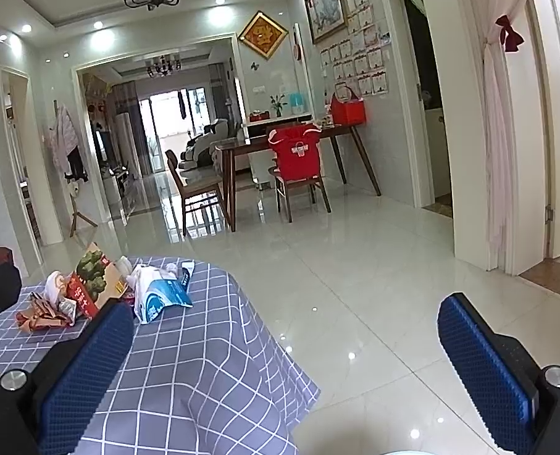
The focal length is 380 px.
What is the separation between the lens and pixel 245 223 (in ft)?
11.422

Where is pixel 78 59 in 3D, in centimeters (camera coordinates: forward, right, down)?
(400.0, -257.5, -206.2)

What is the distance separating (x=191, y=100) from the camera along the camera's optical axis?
4.983 meters

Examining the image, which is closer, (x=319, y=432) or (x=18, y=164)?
(x=319, y=432)

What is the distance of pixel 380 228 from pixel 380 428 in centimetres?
186.6

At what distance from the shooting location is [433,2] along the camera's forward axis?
1543 mm

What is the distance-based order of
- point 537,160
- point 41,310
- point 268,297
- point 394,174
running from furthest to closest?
1. point 394,174
2. point 268,297
3. point 537,160
4. point 41,310

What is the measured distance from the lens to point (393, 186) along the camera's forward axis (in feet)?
10.741

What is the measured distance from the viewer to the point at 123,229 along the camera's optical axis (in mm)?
4098

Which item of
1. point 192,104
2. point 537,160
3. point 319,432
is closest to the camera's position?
point 319,432

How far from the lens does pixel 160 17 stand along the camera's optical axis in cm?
416.2

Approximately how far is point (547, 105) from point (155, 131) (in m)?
4.726

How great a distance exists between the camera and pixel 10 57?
299.4 cm

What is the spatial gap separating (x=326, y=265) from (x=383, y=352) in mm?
949

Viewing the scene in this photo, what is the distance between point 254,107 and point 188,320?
15.229 feet

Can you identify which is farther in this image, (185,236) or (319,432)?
(185,236)

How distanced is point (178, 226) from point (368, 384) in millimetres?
2973

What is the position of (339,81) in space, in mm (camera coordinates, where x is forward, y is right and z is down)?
(3731, 618, -1508)

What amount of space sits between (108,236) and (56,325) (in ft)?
12.264

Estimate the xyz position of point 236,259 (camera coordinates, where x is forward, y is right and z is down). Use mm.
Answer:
(2672, -307, 227)

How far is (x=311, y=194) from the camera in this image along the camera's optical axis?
380.0cm

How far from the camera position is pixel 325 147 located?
13.981 ft

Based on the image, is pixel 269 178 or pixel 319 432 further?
pixel 269 178
